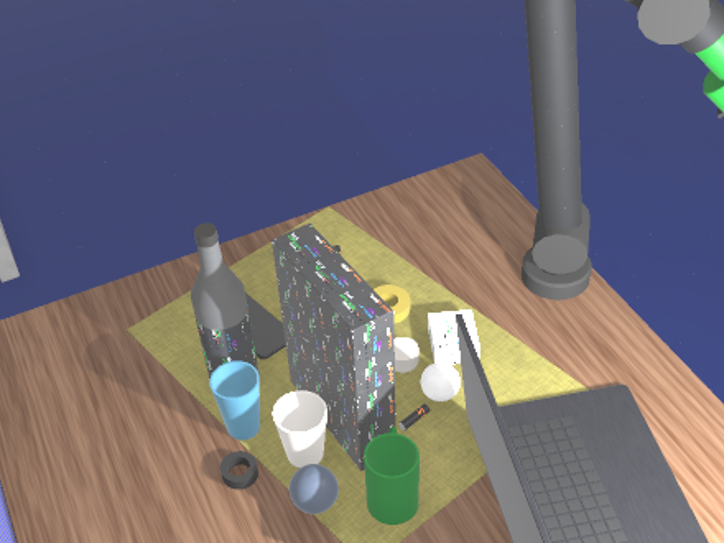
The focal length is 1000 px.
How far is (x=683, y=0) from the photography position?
1.241 meters

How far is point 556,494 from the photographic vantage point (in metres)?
1.329

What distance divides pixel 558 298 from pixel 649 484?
1.185 ft

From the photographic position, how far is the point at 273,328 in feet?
5.156

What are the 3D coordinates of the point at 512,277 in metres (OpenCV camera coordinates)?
(0.243, 0.010, 1.647)

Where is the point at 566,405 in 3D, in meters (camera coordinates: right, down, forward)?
(0.291, 0.192, 1.437)

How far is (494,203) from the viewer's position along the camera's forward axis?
178.2 cm

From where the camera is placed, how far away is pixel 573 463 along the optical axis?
1.364 metres

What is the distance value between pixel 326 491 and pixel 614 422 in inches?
16.64

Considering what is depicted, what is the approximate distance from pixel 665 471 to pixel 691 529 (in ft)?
0.295

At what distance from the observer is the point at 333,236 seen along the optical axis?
173.6cm

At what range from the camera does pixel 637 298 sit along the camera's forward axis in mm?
2880

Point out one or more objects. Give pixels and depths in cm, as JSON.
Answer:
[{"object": "bottle", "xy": [219, 306], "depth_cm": 135.2}, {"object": "ball", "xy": [313, 489], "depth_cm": 128.8}, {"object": "cylinder", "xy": [405, 354], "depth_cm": 149.7}]

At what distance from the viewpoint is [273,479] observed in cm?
137.4
